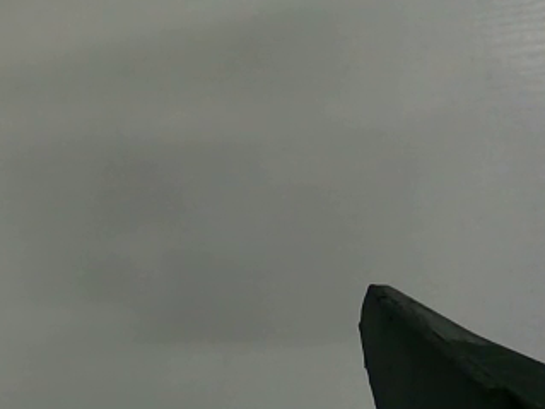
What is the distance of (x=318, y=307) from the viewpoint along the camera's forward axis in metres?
0.302

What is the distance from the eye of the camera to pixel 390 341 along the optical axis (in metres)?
0.131

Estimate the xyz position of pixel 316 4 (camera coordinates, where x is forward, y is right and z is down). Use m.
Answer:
(0.275, 0.017, -0.080)

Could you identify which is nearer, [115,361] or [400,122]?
[400,122]

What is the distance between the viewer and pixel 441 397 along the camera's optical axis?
0.105 m

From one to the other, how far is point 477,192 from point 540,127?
1.30 inches

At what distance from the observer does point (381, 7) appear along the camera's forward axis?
0.270 meters

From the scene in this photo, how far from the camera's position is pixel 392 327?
130 mm

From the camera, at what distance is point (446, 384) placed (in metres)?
0.104

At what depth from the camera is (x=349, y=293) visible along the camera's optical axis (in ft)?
0.975

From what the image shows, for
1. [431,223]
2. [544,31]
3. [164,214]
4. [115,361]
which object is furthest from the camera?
[115,361]

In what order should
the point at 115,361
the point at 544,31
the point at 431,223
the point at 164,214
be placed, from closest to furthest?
the point at 544,31 → the point at 431,223 → the point at 164,214 → the point at 115,361

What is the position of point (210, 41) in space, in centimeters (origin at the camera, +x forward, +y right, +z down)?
(28.9, -2.7, -7.0)

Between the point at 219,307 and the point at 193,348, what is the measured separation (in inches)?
1.03

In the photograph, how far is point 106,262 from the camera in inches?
12.70

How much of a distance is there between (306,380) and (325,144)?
0.358 feet

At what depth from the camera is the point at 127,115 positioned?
30.4cm

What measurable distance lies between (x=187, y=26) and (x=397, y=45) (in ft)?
0.291

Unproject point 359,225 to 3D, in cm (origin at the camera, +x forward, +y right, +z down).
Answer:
(29.0, 3.6, 0.9)

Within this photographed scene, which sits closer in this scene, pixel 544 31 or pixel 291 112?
pixel 544 31

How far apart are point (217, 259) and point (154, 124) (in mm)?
68

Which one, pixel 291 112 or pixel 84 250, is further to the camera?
pixel 84 250

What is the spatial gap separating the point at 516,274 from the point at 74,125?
20.5 cm
